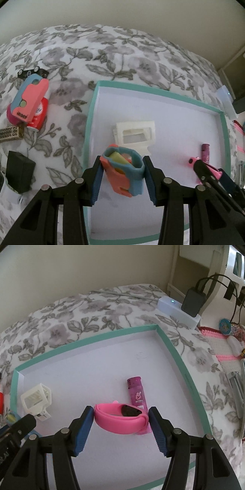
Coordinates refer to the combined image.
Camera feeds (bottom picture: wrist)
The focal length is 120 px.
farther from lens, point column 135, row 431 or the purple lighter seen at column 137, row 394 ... The purple lighter seen at column 137, row 394.
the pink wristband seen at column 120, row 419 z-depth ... 9.6 cm.
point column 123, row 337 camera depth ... 20.0 cm.
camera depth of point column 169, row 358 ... 18.8 cm.
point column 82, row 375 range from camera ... 17.8 cm.
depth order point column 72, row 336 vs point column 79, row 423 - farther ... Point column 72, row 336.
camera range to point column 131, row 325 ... 23.5 cm.
